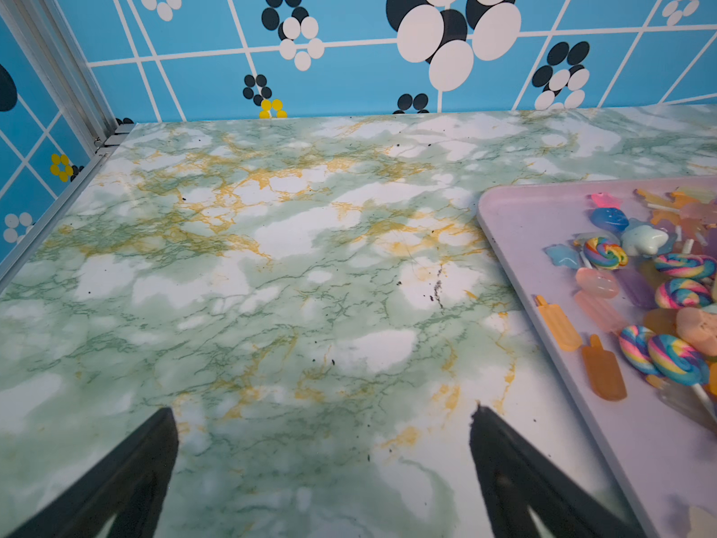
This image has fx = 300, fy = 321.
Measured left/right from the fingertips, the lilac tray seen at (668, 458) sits 17.2 cm to the right.
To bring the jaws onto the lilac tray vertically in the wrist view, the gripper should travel 6.3 cm down.
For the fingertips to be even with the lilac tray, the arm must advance 2.6 cm.
